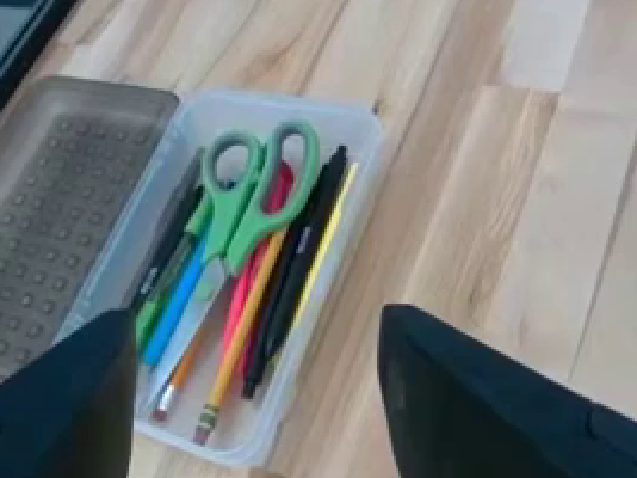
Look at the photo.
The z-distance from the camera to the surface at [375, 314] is 42.5 cm.
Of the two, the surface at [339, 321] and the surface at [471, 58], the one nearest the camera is the surface at [339, 321].
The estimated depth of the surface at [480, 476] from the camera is 8.1 cm.
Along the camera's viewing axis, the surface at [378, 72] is 51.6 cm out.
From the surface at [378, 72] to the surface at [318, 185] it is 10.1 cm.
